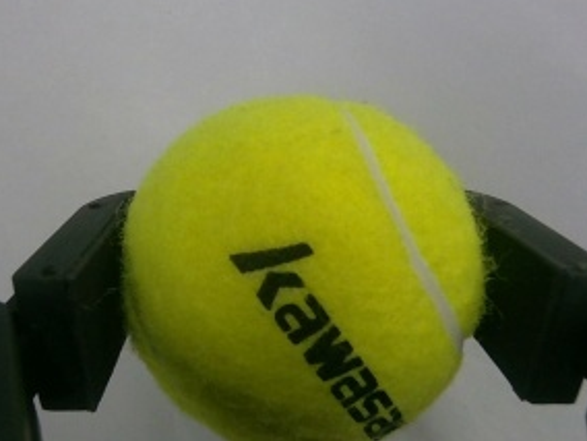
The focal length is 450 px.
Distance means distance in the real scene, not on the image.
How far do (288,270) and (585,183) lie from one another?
14.0 centimetres

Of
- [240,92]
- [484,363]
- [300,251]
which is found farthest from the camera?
[240,92]

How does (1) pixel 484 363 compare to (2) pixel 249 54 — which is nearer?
(1) pixel 484 363

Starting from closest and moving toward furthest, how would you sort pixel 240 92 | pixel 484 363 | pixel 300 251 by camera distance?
pixel 300 251 < pixel 484 363 < pixel 240 92

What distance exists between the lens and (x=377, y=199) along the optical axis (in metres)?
0.067

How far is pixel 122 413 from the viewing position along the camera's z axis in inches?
5.71

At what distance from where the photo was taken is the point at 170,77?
0.173 meters

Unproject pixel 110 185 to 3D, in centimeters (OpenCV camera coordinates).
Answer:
(-6.8, -1.3, 16.3)

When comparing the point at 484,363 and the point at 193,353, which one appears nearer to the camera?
the point at 193,353

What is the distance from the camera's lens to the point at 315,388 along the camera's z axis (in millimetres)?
68

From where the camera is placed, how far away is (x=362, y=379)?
6.9cm

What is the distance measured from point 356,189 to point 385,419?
3.7 cm

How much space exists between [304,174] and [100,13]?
16.0cm

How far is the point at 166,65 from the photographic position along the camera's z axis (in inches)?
6.85

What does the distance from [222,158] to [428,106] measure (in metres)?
0.120

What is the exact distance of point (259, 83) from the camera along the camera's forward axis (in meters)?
0.172

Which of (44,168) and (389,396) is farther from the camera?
(44,168)

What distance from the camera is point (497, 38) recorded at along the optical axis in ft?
0.570

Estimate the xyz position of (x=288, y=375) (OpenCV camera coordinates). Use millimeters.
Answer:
(-1, 23, 67)

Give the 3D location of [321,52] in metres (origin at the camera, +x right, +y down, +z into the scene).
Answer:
(0.010, -0.064, 0.174)

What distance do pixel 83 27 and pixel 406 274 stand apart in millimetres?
173

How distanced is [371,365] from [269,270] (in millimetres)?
21

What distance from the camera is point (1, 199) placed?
0.534 feet
